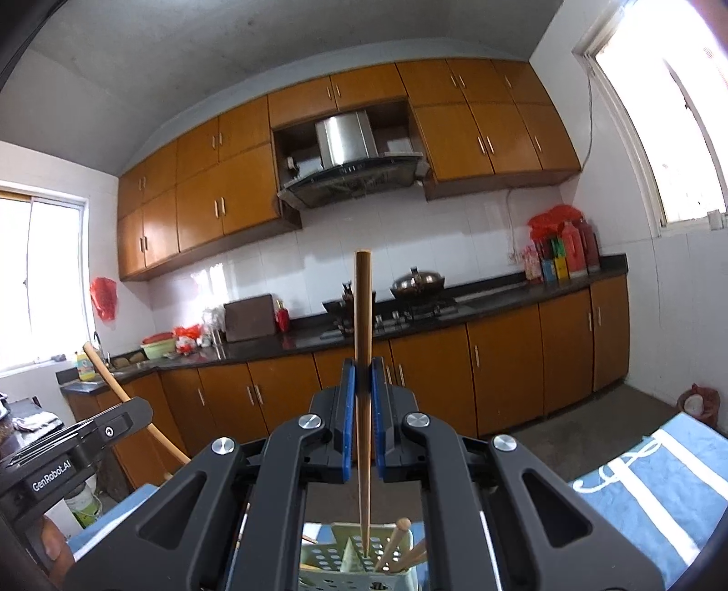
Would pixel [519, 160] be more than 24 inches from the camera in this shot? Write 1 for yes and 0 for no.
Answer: 1
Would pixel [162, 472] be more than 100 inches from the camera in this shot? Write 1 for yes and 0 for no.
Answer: 0
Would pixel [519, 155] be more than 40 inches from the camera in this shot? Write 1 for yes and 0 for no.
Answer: 1
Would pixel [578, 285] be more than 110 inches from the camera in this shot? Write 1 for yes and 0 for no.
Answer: 0
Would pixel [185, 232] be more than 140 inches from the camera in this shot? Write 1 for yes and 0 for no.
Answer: 0
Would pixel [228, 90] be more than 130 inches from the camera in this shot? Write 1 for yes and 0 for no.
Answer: 0
